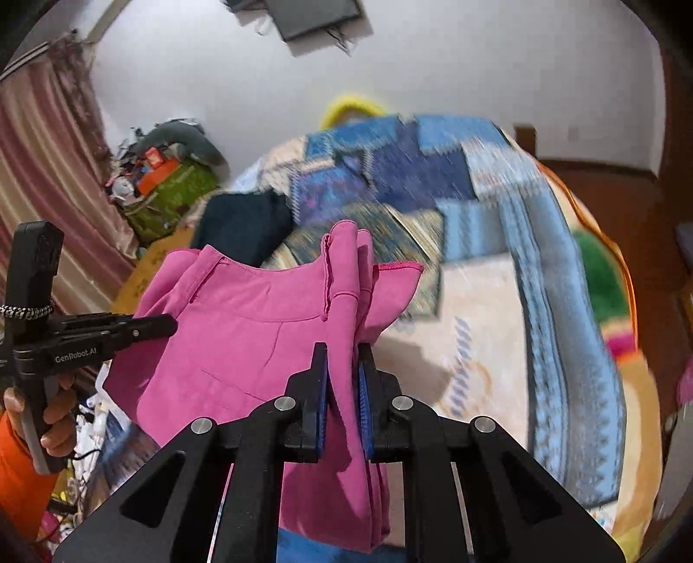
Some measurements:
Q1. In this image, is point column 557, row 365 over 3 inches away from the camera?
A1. Yes.

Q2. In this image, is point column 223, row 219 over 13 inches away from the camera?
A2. Yes.

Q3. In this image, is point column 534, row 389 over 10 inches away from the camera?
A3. No.

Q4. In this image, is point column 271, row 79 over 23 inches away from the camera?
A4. Yes.

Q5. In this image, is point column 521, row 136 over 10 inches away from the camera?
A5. Yes.

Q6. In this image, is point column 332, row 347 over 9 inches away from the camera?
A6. No.

